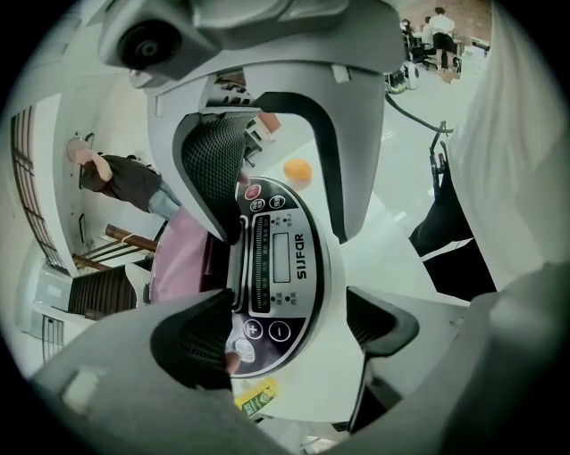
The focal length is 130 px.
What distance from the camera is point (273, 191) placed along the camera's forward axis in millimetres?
136

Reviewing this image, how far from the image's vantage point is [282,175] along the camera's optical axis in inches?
17.78

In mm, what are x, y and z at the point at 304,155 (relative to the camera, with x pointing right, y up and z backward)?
(68, 255, -438)

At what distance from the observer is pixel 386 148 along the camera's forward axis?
3.365 ft

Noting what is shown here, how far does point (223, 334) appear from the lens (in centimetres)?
7.2

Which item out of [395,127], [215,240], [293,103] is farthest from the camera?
[395,127]

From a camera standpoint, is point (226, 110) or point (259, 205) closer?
point (226, 110)

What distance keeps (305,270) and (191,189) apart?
103mm

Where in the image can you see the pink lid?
(182, 259)

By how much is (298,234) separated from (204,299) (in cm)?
8.1

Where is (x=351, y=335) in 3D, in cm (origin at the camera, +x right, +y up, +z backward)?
(12.8, -21.2, -20.4)

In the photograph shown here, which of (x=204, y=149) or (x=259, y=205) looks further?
(x=259, y=205)

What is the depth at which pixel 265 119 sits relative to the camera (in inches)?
78.24

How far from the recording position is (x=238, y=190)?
0.505 ft

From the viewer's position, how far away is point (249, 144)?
6.776 feet

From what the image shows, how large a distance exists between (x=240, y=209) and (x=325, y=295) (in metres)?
0.11

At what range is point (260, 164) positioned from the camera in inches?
78.32

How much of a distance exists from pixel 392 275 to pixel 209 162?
319 mm
